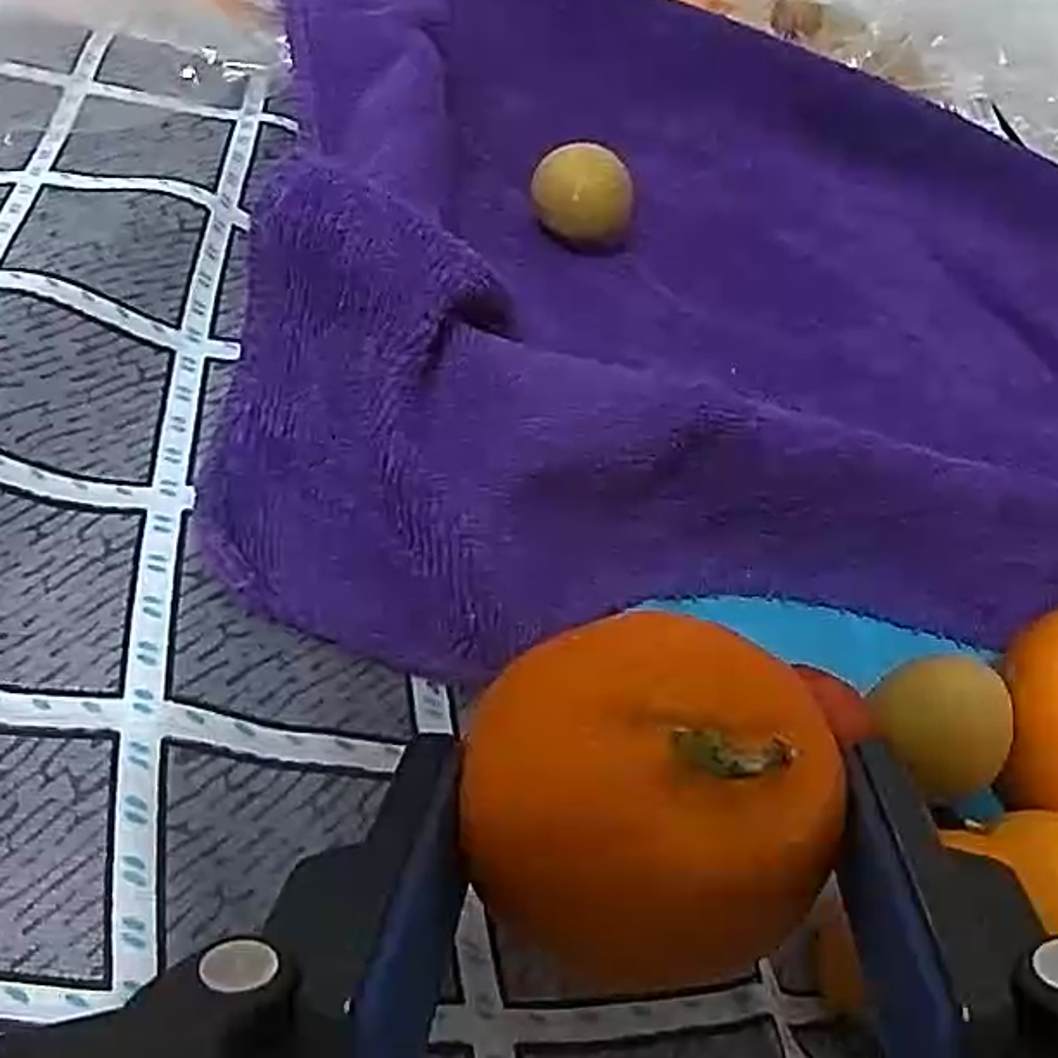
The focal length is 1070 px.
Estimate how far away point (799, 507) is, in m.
0.175
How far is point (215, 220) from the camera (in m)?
0.197
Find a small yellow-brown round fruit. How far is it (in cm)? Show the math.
Position in the image: (578, 178)
Endpoints: (582, 142), (582, 248)
Apparent size = 248 - 142 = 106 px
Actual size ~ 2.5 cm
Depth = focal length * actual size / apparent size = 1070 * 2.5 / 106 = 25.2 cm
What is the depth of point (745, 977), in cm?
13.4
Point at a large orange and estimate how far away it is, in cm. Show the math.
Position in the image: (645, 771)
Endpoints: (460, 802), (842, 802)
Apparent size = 842 - 460 = 382 px
Actual size ~ 3.9 cm
Depth = focal length * actual size / apparent size = 1070 * 3.9 / 382 = 10.9 cm
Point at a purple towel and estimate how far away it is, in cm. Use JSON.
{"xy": [865, 334], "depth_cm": 27.5}
